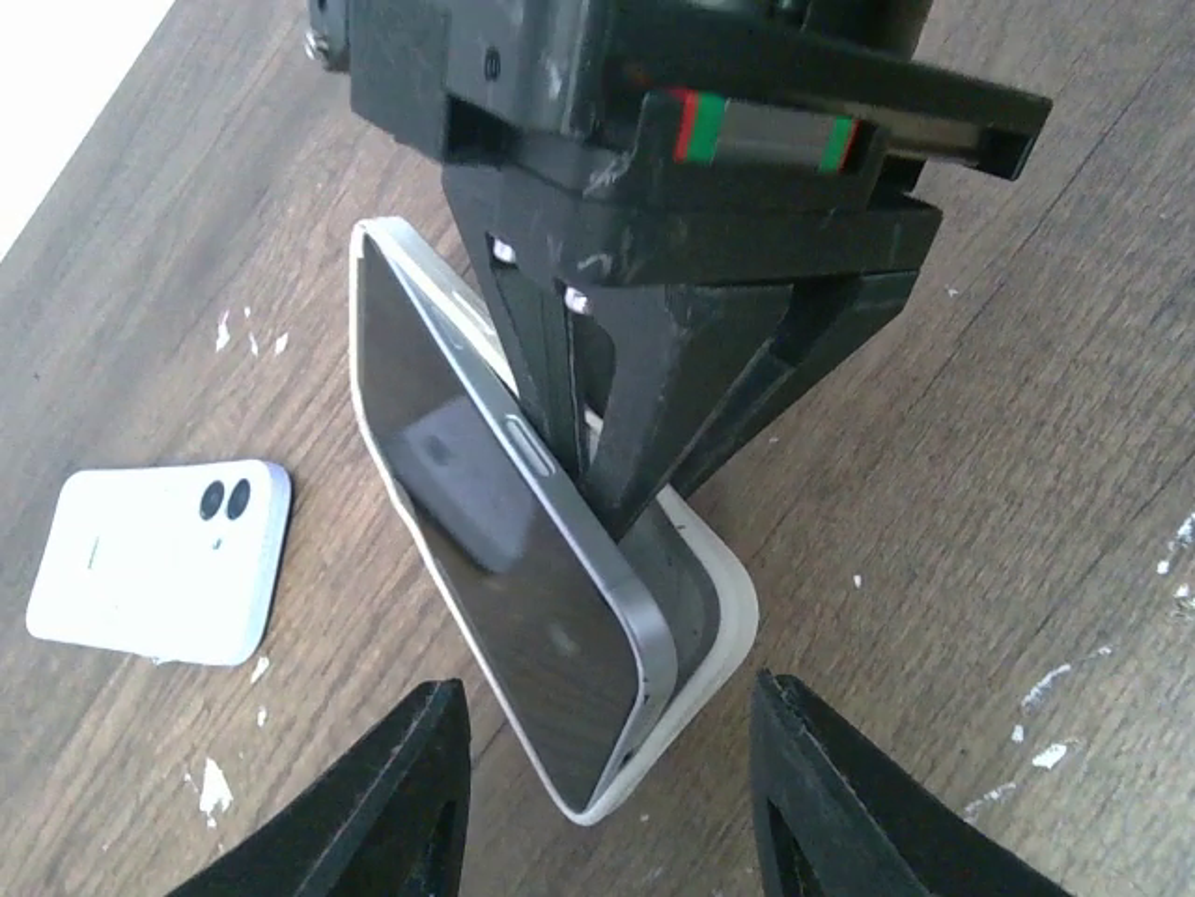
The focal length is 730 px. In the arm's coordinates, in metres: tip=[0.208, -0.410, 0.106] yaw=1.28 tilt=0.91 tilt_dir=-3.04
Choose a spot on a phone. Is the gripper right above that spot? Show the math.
Phone: pixel (159, 561)
Where the gripper would land: (787, 733)
Offset right in the picture ~ -0.238 m
Offset up in the picture ~ 0.067 m
Picture right, in the arm's axes = (cos(yaw), sin(yaw)) = (cos(1.28), sin(1.28)) = (0.287, 0.958)
Picture up, in the arm's axes = (-sin(yaw), cos(yaw)) = (-0.958, 0.287)
Move = offset right * picture right + offset up * picture up = -0.238 * (0.287, 0.958) + 0.067 * (-0.958, 0.287) = (-0.132, -0.209) m
New position = tip + move = (0.208, -0.410) + (-0.132, -0.209) = (0.076, -0.619) m
Length of the move = sqrt((-0.132)**2 + (-0.209)**2) = 0.247 m
Lined up (within 0.02 m)? 0.247 >= 0.02, so no
